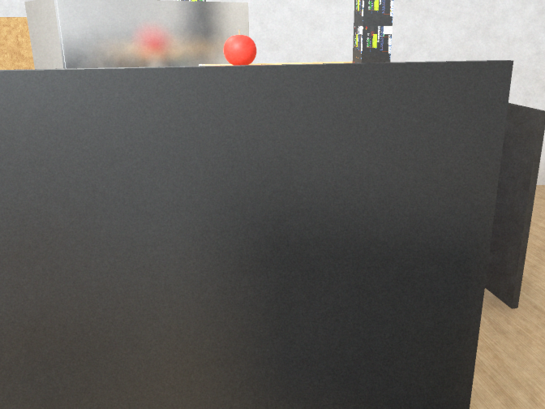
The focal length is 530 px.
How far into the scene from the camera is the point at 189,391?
3.400ft

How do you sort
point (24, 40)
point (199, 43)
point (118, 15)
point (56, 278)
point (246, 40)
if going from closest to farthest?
point (56, 278)
point (246, 40)
point (118, 15)
point (199, 43)
point (24, 40)

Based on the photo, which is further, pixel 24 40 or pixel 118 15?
pixel 24 40

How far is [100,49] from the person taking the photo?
1.18m

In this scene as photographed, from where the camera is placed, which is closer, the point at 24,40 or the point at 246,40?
the point at 246,40

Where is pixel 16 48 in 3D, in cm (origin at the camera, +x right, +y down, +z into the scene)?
(-117.6, -71.9, 249.7)

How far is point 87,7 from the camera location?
1148 mm

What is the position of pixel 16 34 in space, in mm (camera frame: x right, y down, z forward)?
(-1168, -777, 2480)

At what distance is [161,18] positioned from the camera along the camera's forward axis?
48.89 inches

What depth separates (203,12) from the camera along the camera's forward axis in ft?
4.25

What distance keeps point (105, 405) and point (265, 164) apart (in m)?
0.54

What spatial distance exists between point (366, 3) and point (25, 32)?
6.480 ft

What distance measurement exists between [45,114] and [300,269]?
0.51m

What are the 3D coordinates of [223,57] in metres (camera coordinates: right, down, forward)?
(-0.124, -0.374, 1.355)

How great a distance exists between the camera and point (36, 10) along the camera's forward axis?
4.093 feet

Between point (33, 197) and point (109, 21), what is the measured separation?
50.4cm

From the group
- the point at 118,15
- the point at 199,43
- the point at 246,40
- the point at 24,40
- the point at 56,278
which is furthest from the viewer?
the point at 24,40

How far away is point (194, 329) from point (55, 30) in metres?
0.69

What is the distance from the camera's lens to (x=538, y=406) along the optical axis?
1971 millimetres

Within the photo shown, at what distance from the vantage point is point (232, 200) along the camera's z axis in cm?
93.3

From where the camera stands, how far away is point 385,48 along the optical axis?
1099mm

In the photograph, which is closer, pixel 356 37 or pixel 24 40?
pixel 356 37

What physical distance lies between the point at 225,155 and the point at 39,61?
700mm
